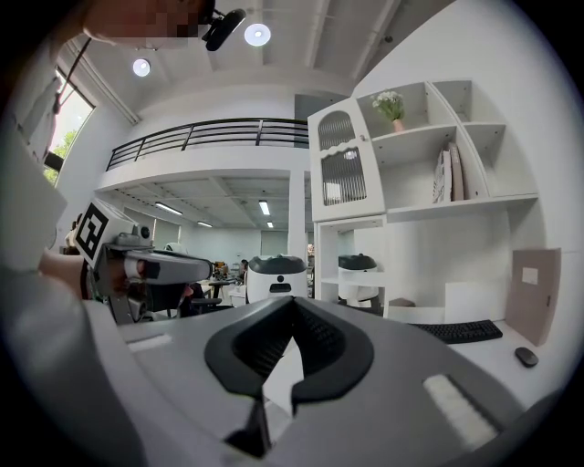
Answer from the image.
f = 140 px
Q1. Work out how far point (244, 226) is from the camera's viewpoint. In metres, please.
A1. 4.939 metres

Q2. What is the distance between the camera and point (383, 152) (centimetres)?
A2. 52.9 centimetres

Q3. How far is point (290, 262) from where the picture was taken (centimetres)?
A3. 111.2 centimetres

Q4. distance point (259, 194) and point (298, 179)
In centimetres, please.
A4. 177.4 centimetres

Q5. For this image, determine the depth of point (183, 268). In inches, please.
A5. 5.0 inches

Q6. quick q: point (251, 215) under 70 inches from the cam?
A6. nope

